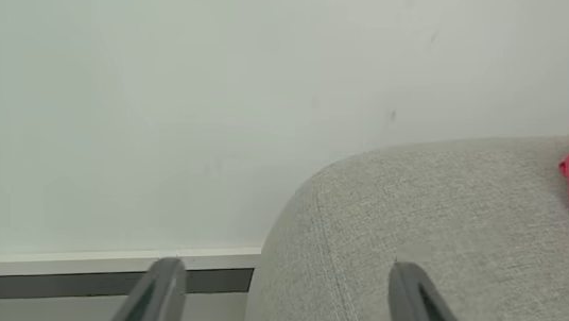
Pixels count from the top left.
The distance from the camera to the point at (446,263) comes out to 23cm.
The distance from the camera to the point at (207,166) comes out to 60cm.
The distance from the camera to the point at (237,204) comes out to 63cm.
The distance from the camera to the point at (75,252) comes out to 64cm.
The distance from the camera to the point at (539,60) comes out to 58cm.
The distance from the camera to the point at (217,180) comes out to 61cm.
